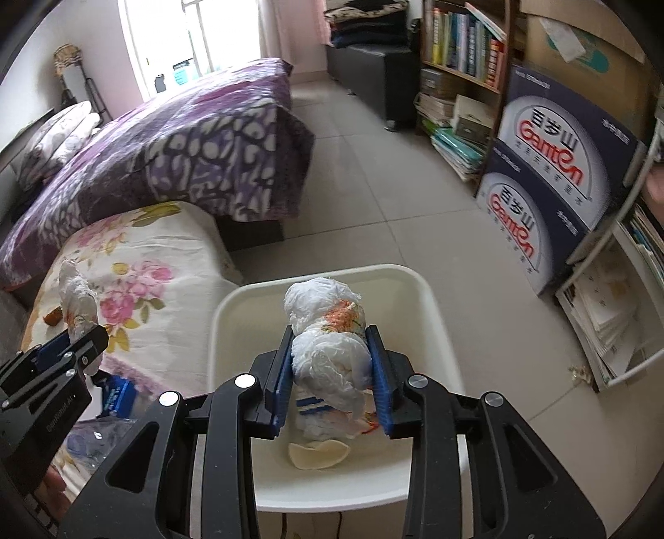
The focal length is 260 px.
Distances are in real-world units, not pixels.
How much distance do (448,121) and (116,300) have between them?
1.048 m

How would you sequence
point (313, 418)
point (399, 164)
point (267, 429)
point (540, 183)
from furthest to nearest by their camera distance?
point (399, 164) → point (540, 183) → point (313, 418) → point (267, 429)

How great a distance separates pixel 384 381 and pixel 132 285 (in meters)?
0.361

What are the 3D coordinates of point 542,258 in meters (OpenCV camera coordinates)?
(0.500, -0.029, 0.458)

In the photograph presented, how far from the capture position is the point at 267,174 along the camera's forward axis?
44.1 centimetres

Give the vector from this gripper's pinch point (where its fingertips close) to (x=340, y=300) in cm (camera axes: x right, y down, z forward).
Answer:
(0.2, -2.4, -1.8)

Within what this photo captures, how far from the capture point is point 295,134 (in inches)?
17.95

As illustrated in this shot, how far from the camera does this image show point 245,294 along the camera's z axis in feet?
0.845

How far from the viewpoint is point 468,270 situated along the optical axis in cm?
56.1

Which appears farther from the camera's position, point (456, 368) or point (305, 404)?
point (305, 404)

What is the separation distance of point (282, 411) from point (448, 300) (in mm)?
525

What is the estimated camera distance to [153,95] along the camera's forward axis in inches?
63.21

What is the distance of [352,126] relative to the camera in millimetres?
1083

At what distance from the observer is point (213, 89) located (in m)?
0.605

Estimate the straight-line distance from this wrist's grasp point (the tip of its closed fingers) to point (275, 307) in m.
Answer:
0.159

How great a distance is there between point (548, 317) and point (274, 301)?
630mm

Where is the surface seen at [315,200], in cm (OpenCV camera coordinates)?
(-5.0, -21.3, 75.2)

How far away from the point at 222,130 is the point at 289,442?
55.3 cm

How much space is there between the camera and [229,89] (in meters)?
0.548

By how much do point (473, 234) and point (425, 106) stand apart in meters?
0.583

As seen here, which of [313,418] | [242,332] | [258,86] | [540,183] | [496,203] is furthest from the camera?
[496,203]

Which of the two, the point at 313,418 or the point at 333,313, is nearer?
the point at 333,313

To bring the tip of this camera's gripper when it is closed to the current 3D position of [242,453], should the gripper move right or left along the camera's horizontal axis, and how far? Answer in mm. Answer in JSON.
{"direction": "left", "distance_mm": 22}

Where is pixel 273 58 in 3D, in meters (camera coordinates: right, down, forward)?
(-0.368, -1.341, 1.164)

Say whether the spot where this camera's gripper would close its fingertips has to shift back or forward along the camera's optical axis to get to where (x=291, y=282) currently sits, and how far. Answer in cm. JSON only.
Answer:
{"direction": "forward", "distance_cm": 12.9}

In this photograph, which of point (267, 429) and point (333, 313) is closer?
point (267, 429)

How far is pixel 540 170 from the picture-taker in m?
0.405
